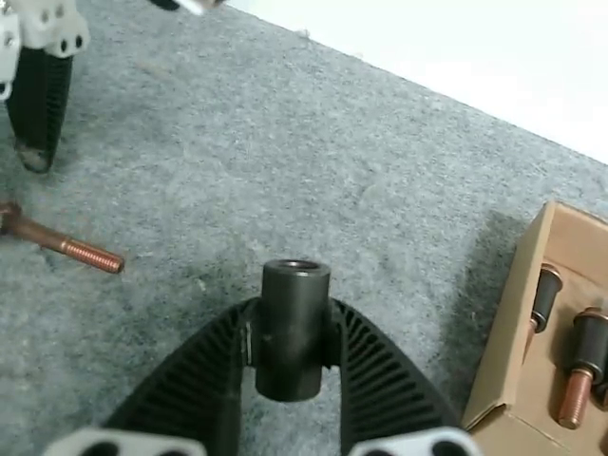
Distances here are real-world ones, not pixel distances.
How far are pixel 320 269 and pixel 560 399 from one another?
16.5 centimetres

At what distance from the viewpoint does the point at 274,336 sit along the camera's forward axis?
0.392ft

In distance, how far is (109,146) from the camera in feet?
0.898

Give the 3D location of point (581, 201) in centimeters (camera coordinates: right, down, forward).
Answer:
(21.0, -2.1, 33.8)

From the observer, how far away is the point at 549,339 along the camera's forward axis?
0.237 metres

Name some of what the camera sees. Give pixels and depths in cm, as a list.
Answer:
- upright sleeve (295,328): 11.9 cm

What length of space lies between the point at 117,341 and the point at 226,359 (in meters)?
0.114

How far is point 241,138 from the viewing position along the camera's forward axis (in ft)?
1.009

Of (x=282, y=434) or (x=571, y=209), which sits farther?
(x=571, y=209)

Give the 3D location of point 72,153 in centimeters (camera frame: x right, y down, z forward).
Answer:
(-14.8, -4.6, 26.3)

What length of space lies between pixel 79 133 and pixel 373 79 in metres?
0.259

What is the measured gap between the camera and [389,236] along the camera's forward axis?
0.881ft

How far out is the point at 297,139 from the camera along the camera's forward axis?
0.320 metres

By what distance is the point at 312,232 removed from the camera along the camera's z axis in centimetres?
25.7

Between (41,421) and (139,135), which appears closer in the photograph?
(41,421)

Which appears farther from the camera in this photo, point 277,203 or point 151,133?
point 151,133

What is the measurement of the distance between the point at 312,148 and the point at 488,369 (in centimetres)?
19.0

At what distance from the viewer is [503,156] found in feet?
1.187
